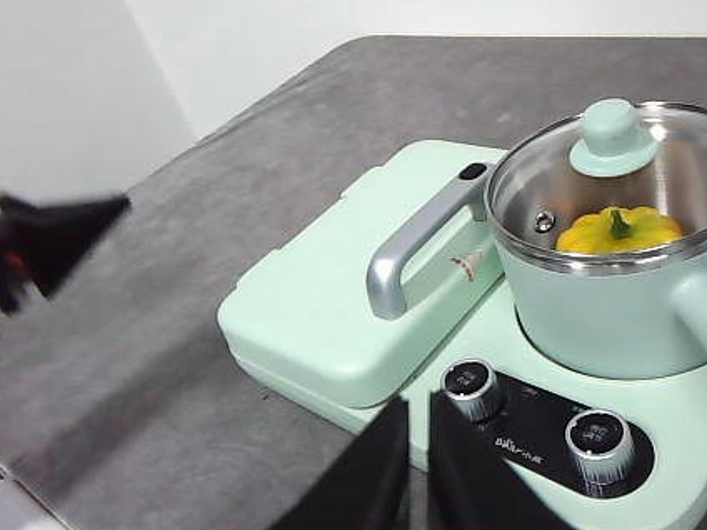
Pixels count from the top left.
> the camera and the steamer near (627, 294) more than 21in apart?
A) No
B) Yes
A
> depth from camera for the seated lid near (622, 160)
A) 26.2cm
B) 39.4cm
B
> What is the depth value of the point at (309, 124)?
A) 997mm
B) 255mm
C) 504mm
A
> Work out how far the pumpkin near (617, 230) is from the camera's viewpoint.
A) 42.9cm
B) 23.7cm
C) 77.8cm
A
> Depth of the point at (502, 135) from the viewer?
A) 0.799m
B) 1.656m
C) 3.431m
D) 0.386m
A
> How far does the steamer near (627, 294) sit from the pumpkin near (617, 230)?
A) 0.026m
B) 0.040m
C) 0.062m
C
